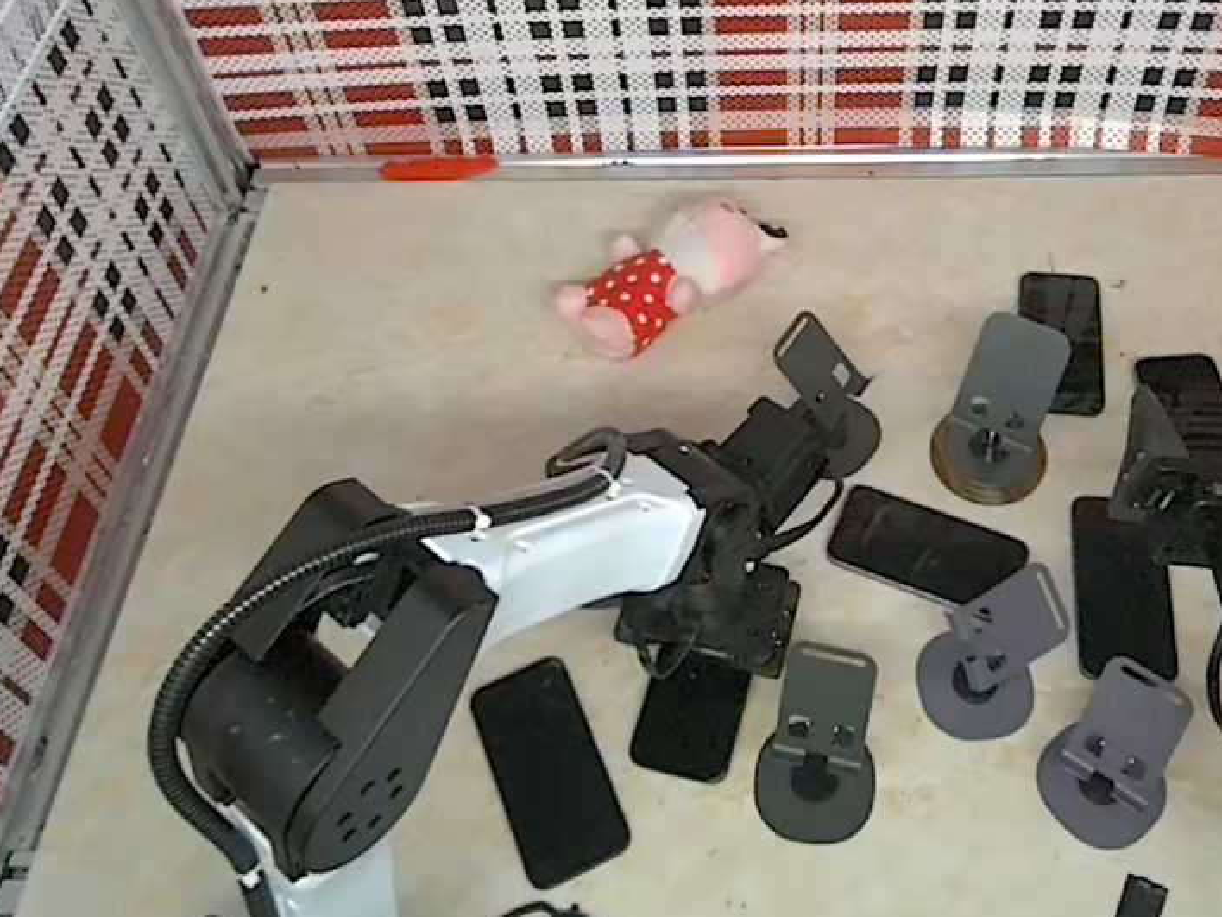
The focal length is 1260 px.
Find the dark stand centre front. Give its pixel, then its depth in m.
(813, 783), 0.859 m
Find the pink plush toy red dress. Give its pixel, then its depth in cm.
(696, 251), 106.9 cm
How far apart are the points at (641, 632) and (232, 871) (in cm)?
33.8
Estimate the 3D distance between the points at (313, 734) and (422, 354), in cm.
63.6
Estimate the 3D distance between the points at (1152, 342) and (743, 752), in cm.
49.7
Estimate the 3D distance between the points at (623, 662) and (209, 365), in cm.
46.5
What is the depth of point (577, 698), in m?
0.894
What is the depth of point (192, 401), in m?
1.075
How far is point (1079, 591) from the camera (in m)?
0.940
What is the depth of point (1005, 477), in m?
1.017
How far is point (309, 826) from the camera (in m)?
0.469
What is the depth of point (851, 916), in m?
0.812
